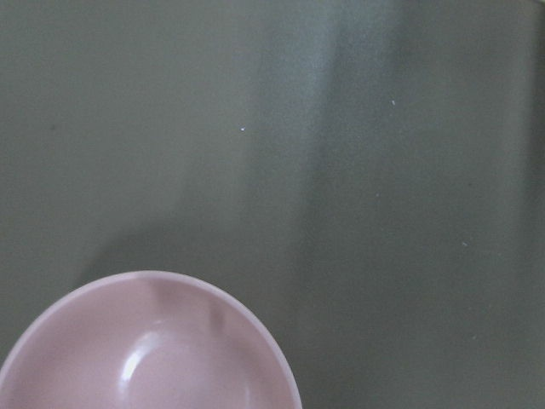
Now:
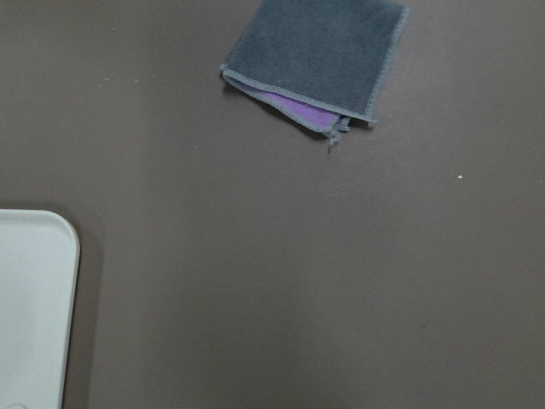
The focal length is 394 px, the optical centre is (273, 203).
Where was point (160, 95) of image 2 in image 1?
out of view
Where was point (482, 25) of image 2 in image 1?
out of view
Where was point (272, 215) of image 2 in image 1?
out of view
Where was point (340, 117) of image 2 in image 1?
out of view
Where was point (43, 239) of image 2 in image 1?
out of view
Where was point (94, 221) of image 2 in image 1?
out of view
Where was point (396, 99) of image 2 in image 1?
out of view
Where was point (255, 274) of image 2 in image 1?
out of view
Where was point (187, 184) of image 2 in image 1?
out of view
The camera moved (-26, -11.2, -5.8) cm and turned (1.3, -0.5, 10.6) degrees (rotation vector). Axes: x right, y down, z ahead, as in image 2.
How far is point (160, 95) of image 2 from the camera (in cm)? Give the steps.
In image 1: out of view, so can't triangulate
Estimated depth ≈ 35.3 cm
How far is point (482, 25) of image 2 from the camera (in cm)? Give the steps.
In image 1: out of view, so can't triangulate
Estimated depth ≈ 33.7 cm
